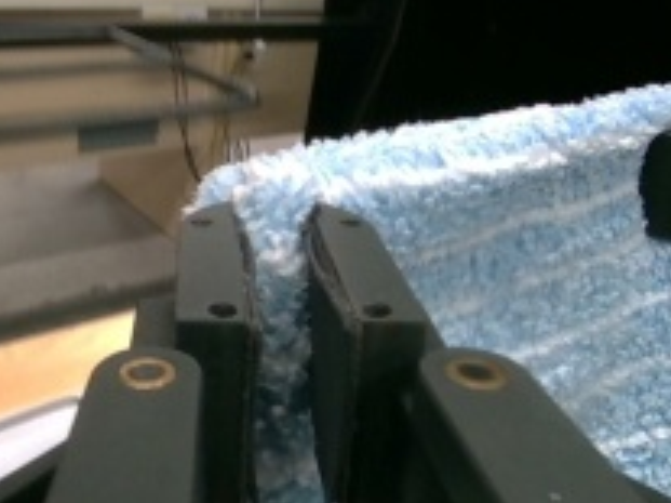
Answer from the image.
point (345, 446) distance to camera: 8.1 cm.
closest to lens, point (400, 43) or point (189, 345): Point (189, 345).
camera range to point (426, 501): 7.6 cm.
depth margin point (649, 355) over point (238, 270): 6.8 cm.
